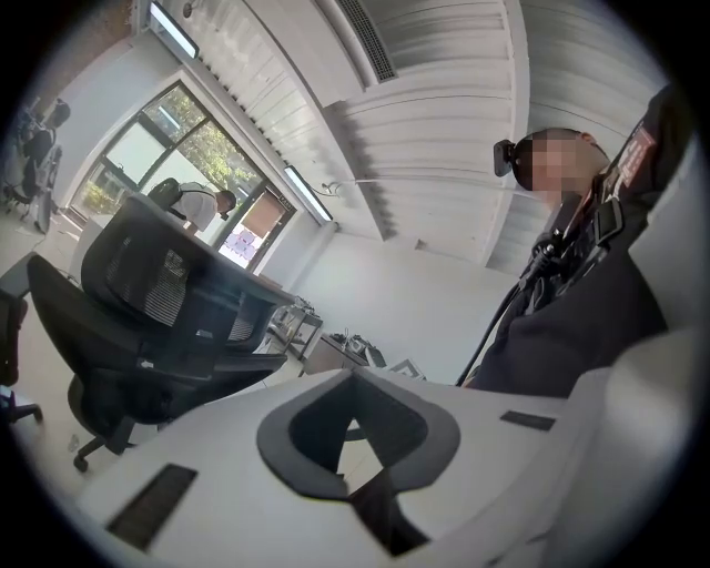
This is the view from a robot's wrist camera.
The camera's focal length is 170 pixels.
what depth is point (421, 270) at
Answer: 4.34 m
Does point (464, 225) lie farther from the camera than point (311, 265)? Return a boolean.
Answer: false
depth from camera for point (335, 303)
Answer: 4.88 m
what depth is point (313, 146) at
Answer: 3.17 m
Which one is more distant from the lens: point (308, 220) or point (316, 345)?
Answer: point (308, 220)
